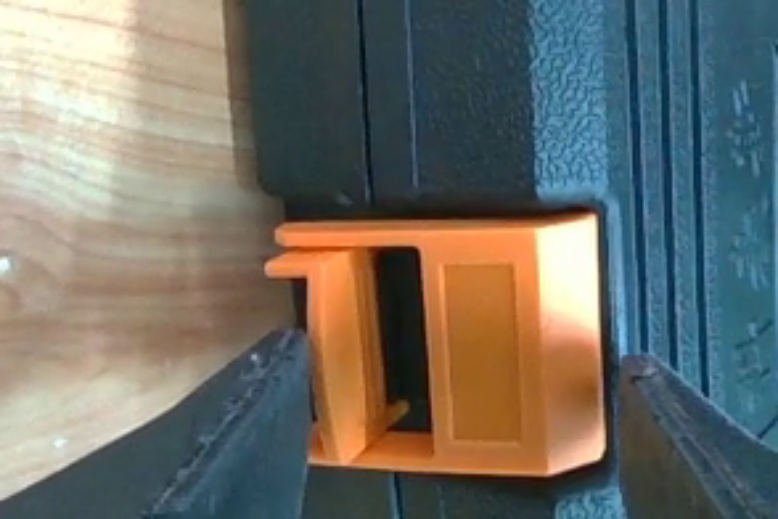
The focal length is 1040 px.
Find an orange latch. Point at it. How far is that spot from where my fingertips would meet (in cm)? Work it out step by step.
Where the fingertips would meet: at (460, 366), depth: about 14.9 cm
Orange latch: at (512, 292), depth: about 14.7 cm
Forward = object depth - fingertip depth = 14.7 - 14.9 = -0.2 cm
Right of the fingertips: about 0.7 cm
Down from the fingertips: about -1.1 cm
Total distance = sqrt(forward^2 + right^2 + down^2) = sqrt((-0.2)^2 + 0.7^2 + (-1.1)^2) = 1.3 cm
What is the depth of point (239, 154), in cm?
17.8
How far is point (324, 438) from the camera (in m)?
0.161
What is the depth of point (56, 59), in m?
0.148
